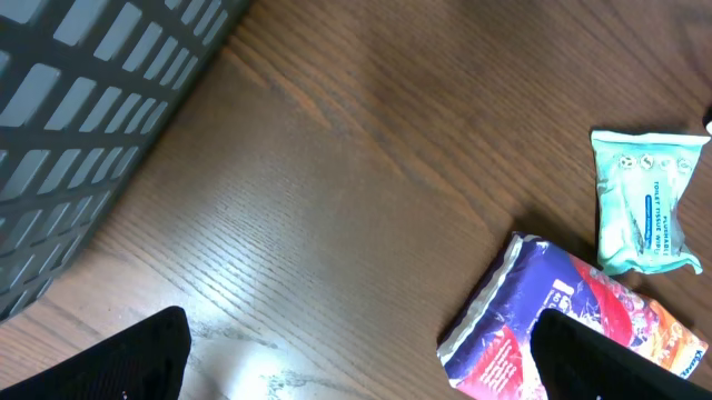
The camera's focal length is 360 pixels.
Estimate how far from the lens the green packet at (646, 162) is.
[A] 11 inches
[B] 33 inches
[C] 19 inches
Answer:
A
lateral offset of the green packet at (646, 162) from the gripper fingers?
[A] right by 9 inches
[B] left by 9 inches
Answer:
A
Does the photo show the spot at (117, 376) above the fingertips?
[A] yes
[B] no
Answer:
B
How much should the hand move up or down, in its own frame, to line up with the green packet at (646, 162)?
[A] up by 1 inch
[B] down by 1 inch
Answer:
B
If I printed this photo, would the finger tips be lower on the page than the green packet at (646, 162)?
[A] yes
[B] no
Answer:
A
